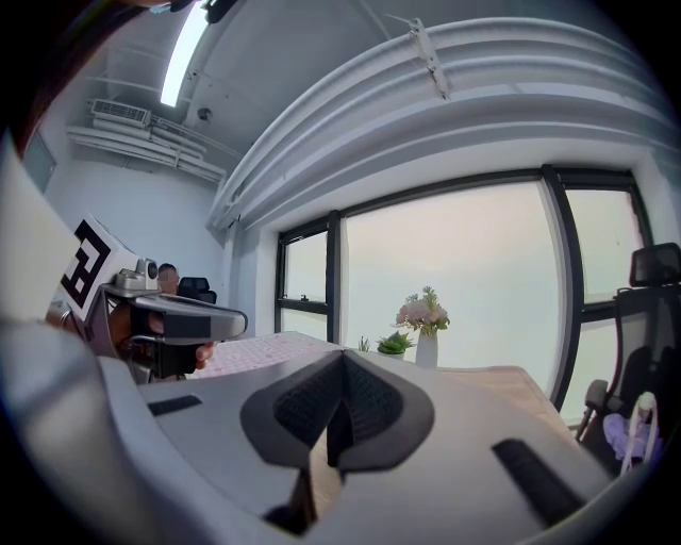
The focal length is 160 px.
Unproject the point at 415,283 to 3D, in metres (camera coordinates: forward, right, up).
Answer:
(1.081, 0.499, -0.087)

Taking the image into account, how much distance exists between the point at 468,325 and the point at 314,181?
5.253ft

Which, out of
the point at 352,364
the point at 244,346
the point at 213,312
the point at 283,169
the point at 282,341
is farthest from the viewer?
the point at 283,169

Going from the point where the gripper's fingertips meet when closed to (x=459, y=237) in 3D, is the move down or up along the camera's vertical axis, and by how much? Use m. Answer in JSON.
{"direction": "up", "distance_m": 0.276}

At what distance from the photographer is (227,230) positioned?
2.211 meters

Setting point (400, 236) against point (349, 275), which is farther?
point (349, 275)

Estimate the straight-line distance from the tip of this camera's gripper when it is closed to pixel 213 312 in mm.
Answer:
108

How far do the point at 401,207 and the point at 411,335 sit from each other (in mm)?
986

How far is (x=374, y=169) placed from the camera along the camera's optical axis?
37.20 inches

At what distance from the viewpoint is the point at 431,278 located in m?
1.019

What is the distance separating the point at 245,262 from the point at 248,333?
960mm

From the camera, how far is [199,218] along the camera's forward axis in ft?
6.295

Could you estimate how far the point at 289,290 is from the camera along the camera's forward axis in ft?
6.282

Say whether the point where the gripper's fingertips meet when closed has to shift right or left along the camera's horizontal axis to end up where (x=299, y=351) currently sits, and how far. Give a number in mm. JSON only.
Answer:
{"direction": "left", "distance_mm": 233}

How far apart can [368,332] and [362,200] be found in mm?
1104

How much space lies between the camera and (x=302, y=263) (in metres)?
1.799

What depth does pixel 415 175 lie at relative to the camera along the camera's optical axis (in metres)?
0.920

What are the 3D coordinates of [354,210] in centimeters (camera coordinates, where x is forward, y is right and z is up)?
(138.4, 8.9, 54.8)

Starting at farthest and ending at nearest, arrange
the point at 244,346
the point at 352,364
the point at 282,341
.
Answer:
the point at 282,341 > the point at 244,346 > the point at 352,364

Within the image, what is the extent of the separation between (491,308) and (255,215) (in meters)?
2.628

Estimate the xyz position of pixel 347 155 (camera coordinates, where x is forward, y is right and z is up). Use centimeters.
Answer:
(105.9, 1.8, 87.0)

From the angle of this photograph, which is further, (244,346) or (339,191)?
(339,191)

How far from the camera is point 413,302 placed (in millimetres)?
482

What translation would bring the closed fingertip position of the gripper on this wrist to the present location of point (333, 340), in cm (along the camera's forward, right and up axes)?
(121.2, -9.1, -53.9)

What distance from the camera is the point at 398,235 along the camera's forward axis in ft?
3.901

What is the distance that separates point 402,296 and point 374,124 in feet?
3.814

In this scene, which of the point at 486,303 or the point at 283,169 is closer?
the point at 486,303
